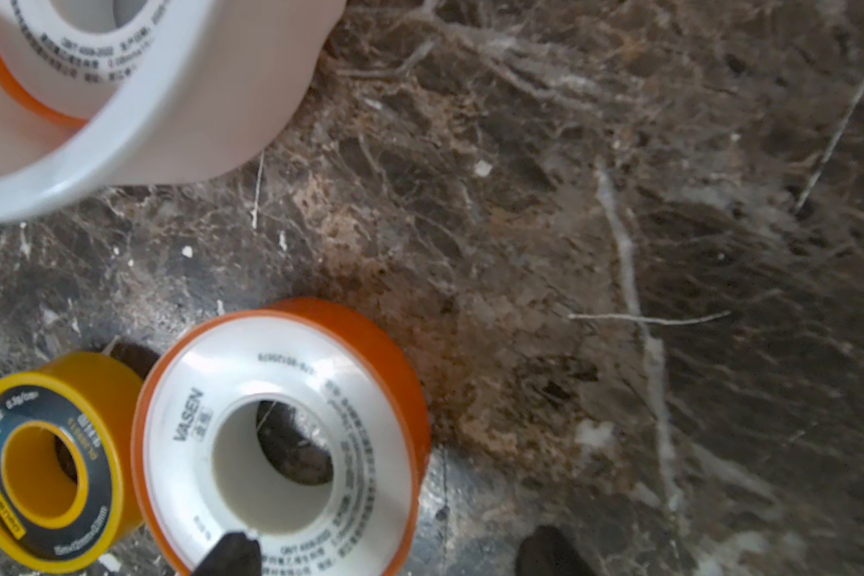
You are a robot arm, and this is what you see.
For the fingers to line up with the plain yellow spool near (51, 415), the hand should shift 3.7 in left.
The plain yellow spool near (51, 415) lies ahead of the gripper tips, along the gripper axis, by 1.6 in.
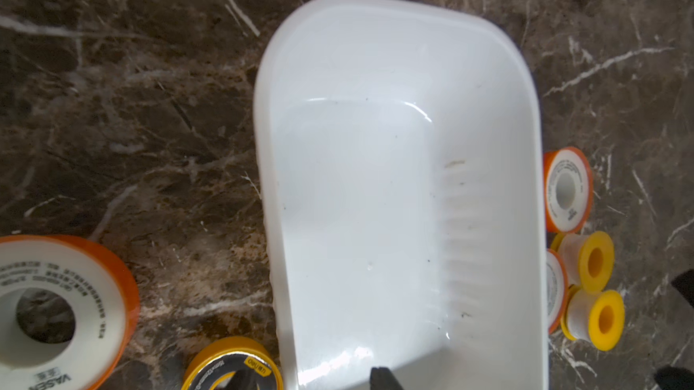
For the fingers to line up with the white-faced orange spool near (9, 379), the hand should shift 4.8 in left.
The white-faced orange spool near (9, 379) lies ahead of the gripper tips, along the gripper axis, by 0.3 in.
